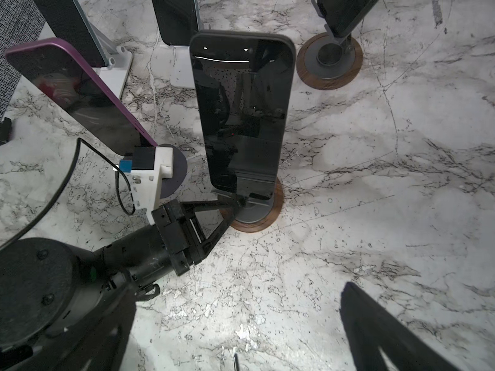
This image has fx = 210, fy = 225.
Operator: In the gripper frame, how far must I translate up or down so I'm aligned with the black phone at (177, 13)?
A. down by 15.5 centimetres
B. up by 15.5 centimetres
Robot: B.
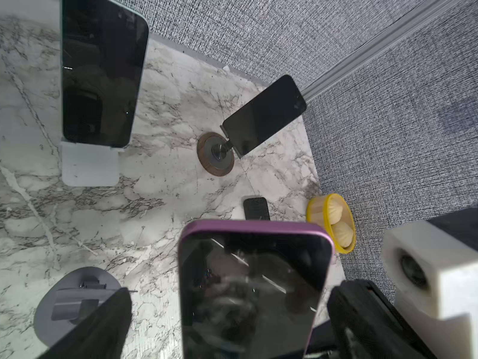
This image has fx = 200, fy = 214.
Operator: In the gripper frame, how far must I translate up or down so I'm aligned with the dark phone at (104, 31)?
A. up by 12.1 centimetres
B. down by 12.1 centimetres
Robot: A.
